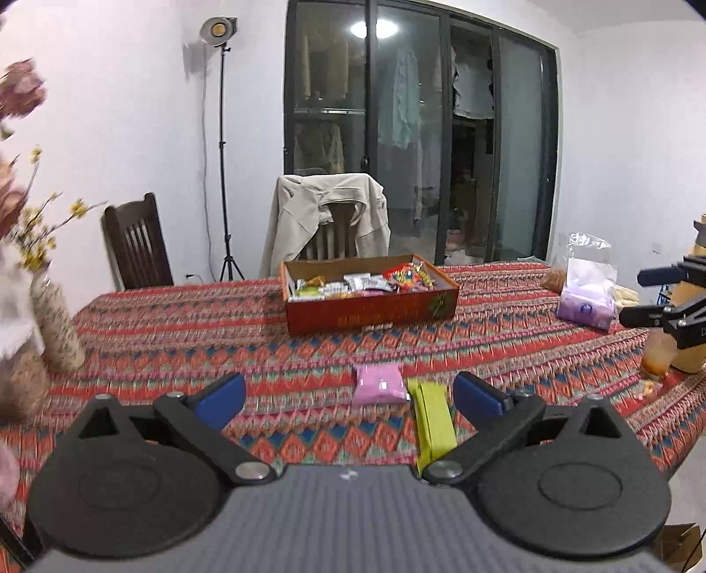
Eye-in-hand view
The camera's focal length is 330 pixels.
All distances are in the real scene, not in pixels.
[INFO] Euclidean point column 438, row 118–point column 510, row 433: 2.51 m
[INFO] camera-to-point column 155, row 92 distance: 1.00 m
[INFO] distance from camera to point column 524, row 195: 2.45 m
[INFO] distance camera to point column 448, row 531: 0.04 m
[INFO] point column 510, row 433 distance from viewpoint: 0.07 m
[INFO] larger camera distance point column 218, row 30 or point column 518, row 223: Point column 518, row 223
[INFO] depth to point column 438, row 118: 2.11 m
